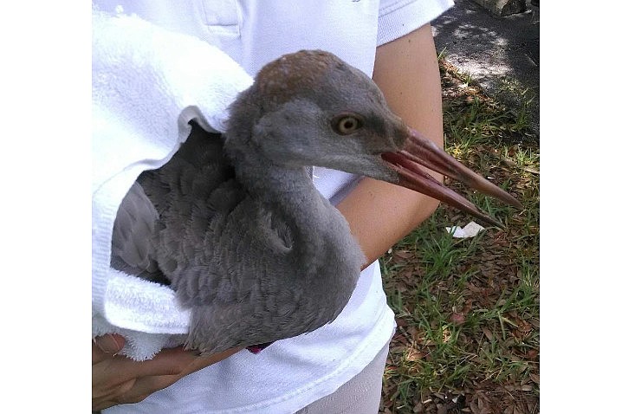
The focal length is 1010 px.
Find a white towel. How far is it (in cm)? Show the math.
Location: (139, 144)
Edges: (126, 354), (157, 27)
Apparent span = sqrt((157 - 126)^2 + (354 - 27)^2) = 328 px
Physical span: about 28.0 cm
Distance from the camera = focal length * physical span / apparent span = 1010 * 28.0 / 328 = 86.2 cm
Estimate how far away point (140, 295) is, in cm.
85.3
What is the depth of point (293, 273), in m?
0.94
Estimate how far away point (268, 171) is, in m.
0.90
